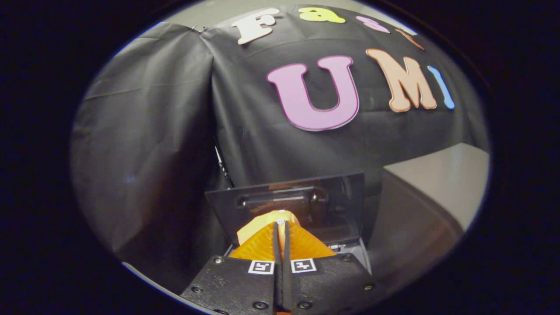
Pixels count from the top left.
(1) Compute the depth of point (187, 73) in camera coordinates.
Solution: approximately 30.2 cm
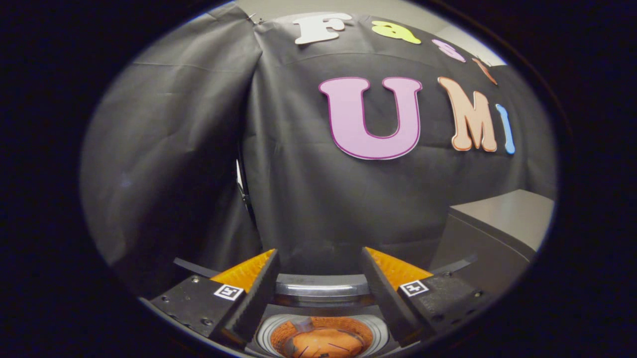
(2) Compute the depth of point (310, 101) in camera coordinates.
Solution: approximately 42.9 cm
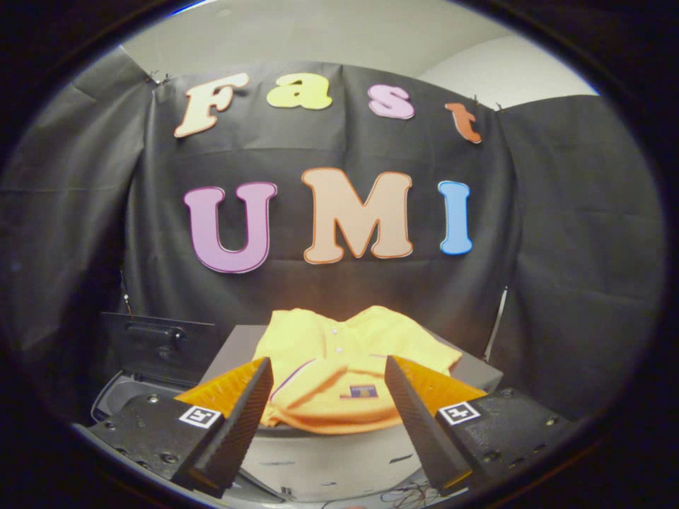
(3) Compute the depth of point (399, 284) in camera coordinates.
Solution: approximately 69.0 cm
